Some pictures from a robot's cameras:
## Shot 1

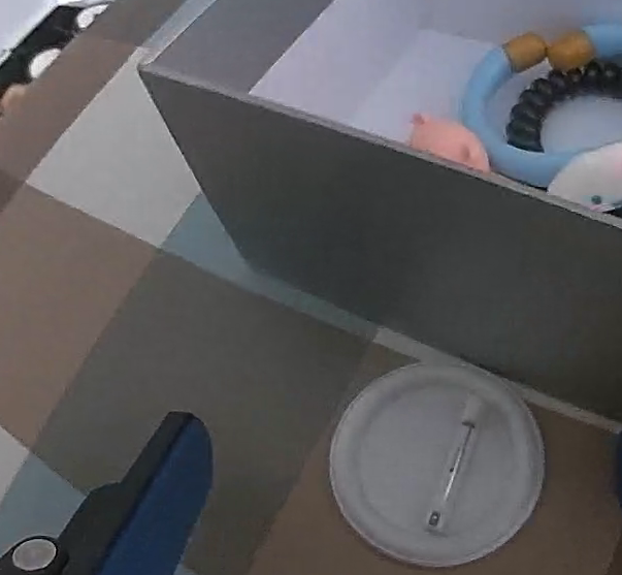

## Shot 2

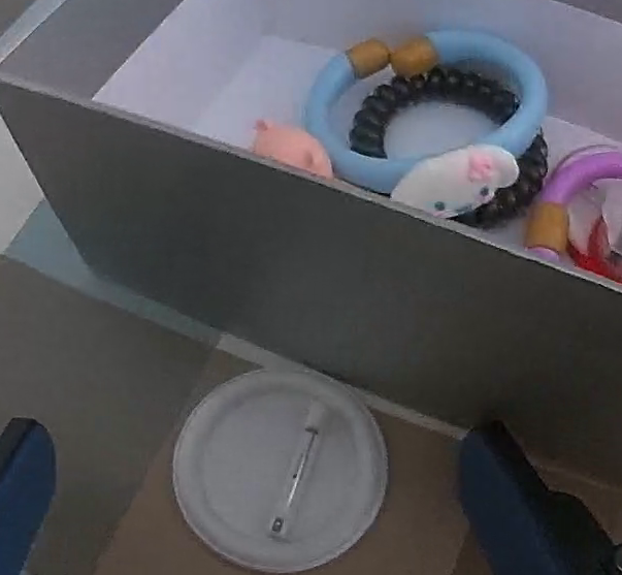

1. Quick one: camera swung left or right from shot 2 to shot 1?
Left.
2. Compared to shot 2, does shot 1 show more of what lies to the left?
Yes.
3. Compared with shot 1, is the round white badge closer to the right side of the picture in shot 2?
No.
